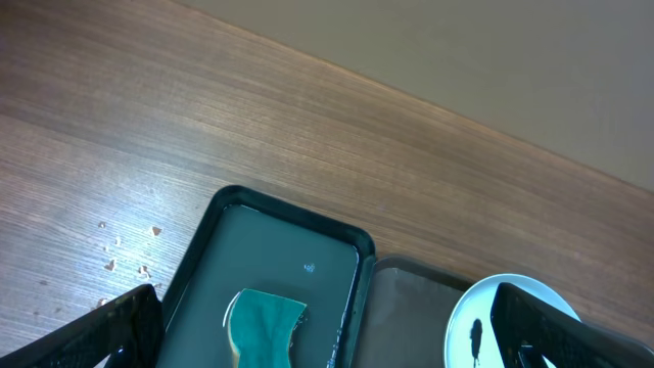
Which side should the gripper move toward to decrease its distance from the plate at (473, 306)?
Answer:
right
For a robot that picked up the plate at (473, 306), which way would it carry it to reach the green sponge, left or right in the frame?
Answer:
left
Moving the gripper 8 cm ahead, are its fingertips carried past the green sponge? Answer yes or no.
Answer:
No
